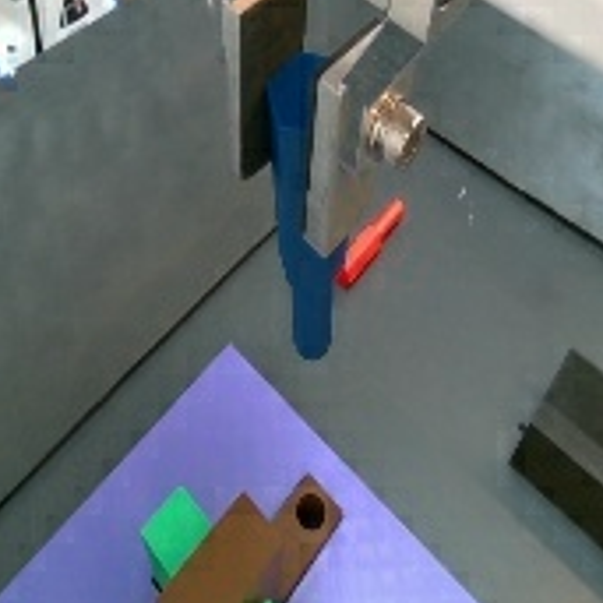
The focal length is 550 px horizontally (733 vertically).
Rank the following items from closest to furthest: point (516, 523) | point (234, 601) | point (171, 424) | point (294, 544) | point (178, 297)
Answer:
point (234, 601)
point (294, 544)
point (171, 424)
point (516, 523)
point (178, 297)

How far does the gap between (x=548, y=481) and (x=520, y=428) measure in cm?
4.6

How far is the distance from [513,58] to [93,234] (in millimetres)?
471

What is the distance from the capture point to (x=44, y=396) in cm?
42.5

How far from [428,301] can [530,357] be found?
97 mm

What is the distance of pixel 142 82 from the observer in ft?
1.568

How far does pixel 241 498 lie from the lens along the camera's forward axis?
0.286 meters

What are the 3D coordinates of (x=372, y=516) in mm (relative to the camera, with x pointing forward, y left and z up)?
(371, -46, -107)

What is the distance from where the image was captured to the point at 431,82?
0.663 m

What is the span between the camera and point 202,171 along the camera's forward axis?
20.25 inches

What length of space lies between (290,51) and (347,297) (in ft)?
1.304

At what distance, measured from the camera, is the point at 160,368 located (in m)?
0.481

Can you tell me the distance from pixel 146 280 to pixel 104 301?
0.133 feet

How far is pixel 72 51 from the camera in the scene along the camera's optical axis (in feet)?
1.444

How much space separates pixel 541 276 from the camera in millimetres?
563

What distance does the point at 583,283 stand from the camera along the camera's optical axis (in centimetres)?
56.2

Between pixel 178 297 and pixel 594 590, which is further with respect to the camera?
pixel 178 297

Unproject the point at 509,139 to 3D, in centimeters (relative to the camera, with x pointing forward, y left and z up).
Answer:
(62.4, -22.9, 13.5)

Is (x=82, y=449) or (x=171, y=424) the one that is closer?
(x=171, y=424)

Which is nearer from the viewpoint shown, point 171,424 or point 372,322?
point 171,424

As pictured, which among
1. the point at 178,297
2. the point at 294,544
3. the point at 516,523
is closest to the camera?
the point at 294,544

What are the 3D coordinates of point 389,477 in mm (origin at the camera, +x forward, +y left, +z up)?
(445, -69, -105)

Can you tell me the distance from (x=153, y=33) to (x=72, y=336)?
0.215 m
